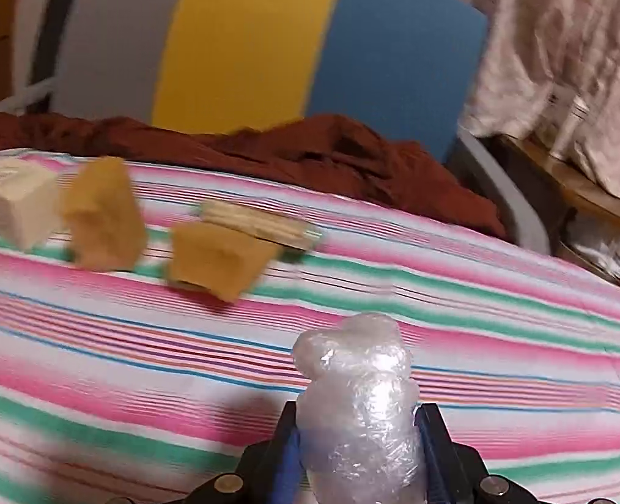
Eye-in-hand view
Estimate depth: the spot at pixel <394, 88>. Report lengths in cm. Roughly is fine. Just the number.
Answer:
82
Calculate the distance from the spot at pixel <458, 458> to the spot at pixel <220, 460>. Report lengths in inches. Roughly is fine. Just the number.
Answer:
5
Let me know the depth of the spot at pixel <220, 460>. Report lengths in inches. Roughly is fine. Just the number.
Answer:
7
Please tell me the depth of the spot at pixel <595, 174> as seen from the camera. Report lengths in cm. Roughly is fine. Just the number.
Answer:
86
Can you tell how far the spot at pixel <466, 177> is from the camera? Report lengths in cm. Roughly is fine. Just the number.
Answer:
75
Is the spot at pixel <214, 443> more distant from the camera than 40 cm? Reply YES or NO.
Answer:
NO
